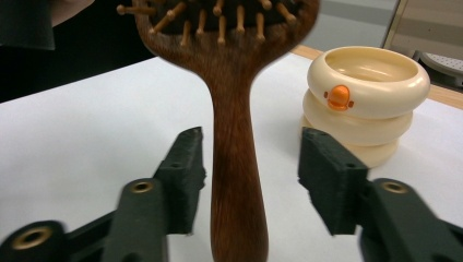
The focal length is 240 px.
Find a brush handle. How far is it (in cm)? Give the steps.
Location: (238, 224)
Endpoints: (213, 168), (256, 167)
Size in pixels = sqrt((256 - 213)^2 + (168 - 167)^2) = 43 px
Real size ≈ 2.1 cm
Depth = focal length * real size / size in pixels = 240 * 2.1 / 43 = 11.7 cm
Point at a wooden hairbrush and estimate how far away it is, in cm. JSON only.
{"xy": [221, 37], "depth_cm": 10.4}
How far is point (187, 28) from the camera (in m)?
0.108
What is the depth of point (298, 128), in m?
0.305
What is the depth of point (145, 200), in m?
0.061
